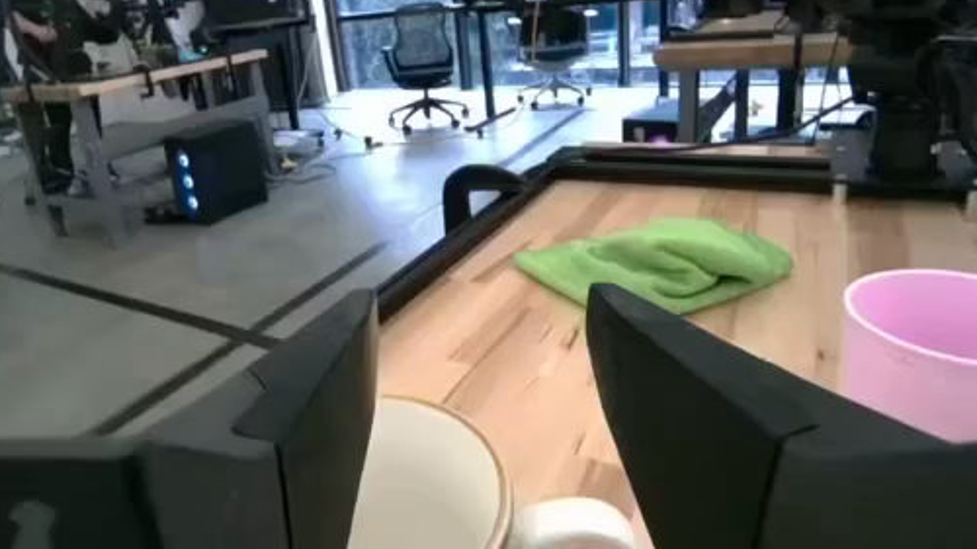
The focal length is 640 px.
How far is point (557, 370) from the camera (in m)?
0.42
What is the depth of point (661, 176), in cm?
75.5
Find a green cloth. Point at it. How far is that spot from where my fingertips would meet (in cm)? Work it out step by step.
Where the fingertips would meet: pixel (479, 314), depth: about 11.0 cm
Green cloth: pixel (690, 264), depth: about 46.6 cm
Forward = object depth - fingertip depth = 46.6 - 11.0 = 35.6 cm
Right of the fingertips: about 18.9 cm
Down from the fingertips: about 2.6 cm
Total distance = sqrt(forward^2 + right^2 + down^2) = sqrt(35.6^2 + 18.9^2 + 2.6^2) = 40.4 cm
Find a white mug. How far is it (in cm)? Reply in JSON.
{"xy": [434, 491], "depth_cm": 18.4}
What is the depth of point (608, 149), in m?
0.85
